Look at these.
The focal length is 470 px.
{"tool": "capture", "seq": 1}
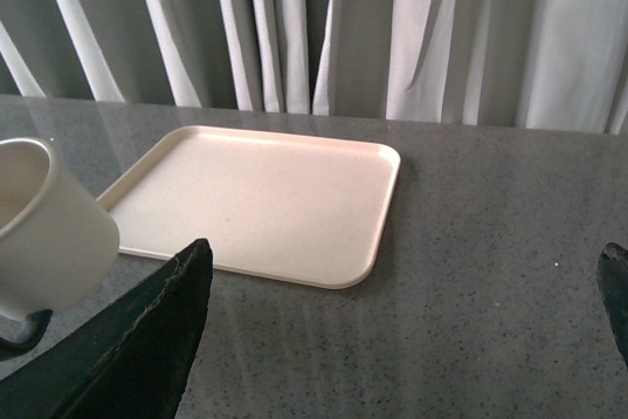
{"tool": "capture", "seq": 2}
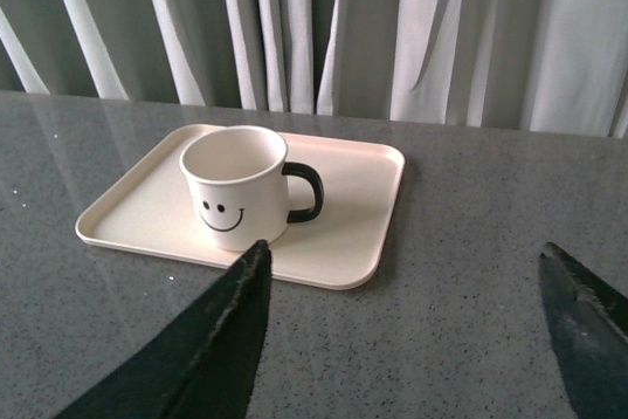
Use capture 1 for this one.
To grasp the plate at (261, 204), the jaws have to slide left.
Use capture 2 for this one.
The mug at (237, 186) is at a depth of 38 centimetres.
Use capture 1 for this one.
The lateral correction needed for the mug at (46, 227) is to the left.
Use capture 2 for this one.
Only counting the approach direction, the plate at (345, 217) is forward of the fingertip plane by 30 centimetres.
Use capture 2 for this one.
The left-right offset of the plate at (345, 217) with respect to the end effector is 3 centimetres left.
